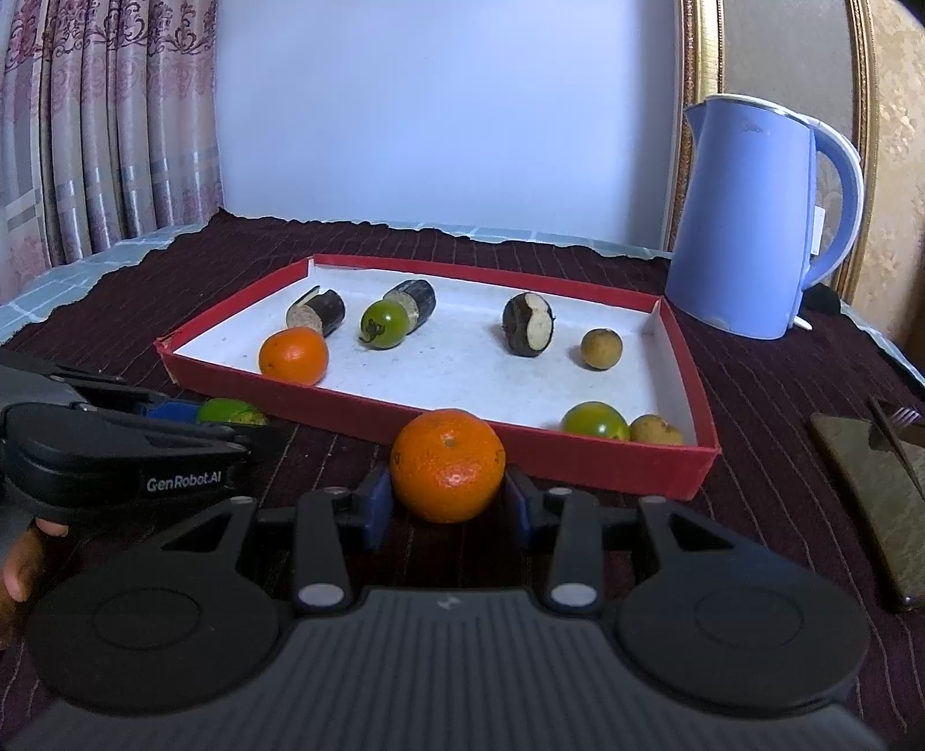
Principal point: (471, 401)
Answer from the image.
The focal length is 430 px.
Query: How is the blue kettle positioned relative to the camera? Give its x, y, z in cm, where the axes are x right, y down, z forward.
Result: (27.2, -9.0, 32.7)
